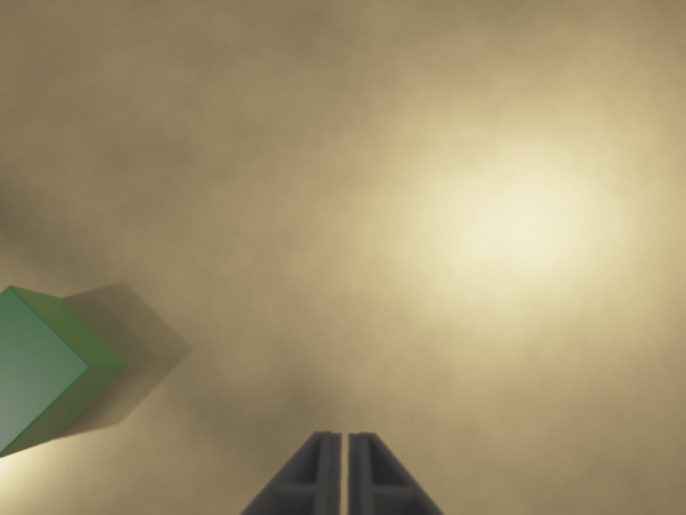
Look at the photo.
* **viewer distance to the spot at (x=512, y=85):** 28 cm
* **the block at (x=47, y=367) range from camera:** 19 cm
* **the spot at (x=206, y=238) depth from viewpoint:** 25 cm
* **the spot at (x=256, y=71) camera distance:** 27 cm
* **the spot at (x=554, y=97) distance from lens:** 28 cm
